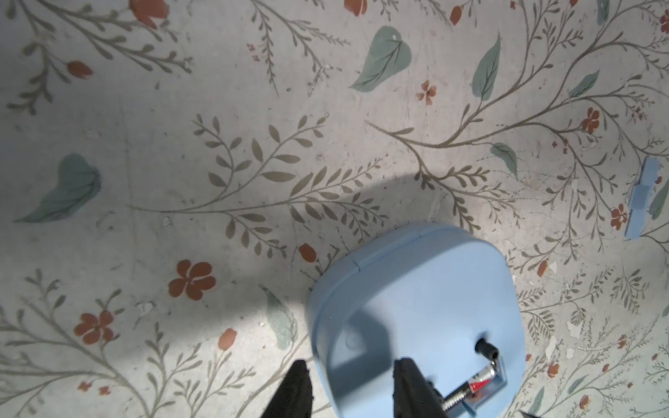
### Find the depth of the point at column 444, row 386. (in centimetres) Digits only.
10.4

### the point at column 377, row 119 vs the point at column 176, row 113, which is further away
point at column 377, row 119

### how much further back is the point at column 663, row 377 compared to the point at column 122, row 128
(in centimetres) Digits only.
13.1

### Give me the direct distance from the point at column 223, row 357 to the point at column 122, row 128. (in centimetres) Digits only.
9.2

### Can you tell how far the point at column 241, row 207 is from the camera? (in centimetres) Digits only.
11.3

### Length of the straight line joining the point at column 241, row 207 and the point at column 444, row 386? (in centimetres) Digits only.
10.7

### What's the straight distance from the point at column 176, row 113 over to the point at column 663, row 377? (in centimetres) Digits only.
42.7

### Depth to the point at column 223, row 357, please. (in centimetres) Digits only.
11.7

